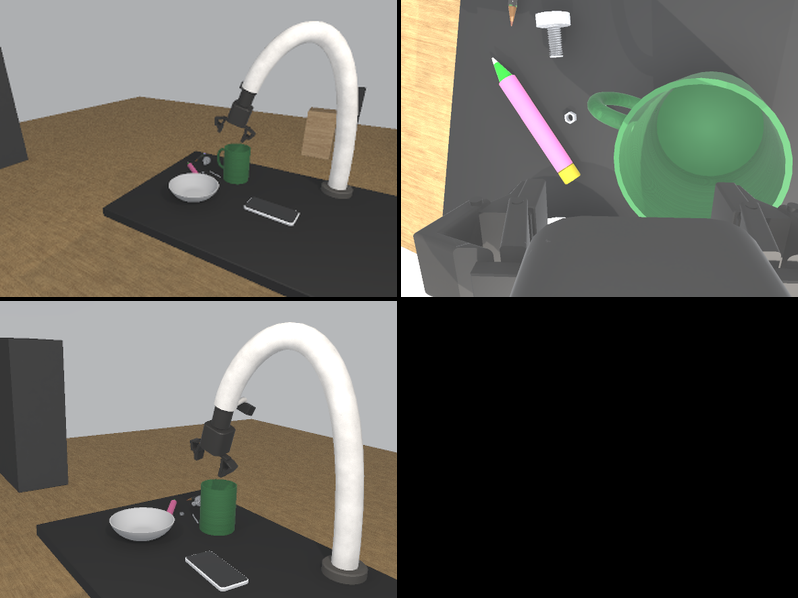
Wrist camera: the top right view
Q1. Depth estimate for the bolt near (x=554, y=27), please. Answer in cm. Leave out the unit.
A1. 28.9

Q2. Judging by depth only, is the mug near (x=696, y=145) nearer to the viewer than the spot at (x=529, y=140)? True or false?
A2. true

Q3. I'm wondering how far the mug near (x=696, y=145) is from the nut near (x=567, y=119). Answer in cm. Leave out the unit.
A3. 11.7

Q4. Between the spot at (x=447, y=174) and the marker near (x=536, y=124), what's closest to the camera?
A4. marker near (x=536, y=124)

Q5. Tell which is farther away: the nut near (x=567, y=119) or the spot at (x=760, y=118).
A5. nut near (x=567, y=119)

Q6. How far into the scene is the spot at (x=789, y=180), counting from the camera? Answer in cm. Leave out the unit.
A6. 16.5

